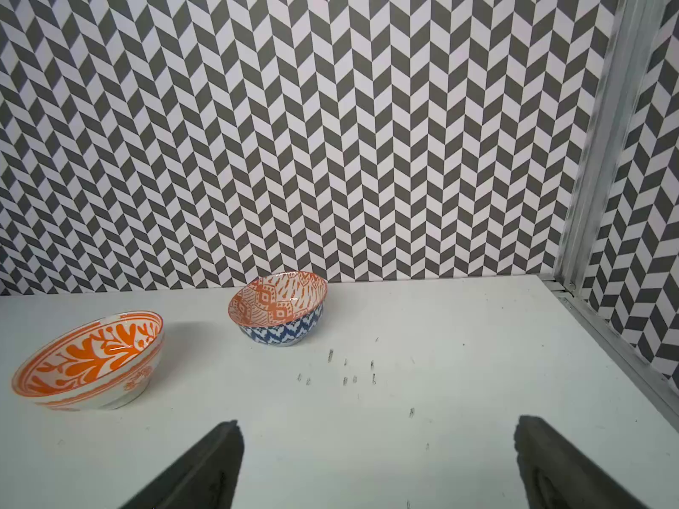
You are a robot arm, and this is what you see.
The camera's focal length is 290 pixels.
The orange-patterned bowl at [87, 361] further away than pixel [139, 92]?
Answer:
No.
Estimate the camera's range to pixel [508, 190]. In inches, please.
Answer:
About 16.8 inches.
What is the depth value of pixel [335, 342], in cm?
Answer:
About 34.8 centimeters.
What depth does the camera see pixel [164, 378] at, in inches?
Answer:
About 13.0 inches.
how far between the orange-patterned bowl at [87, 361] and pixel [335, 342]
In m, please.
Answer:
About 0.270 meters.
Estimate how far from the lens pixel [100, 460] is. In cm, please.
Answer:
About 25.5 centimeters.
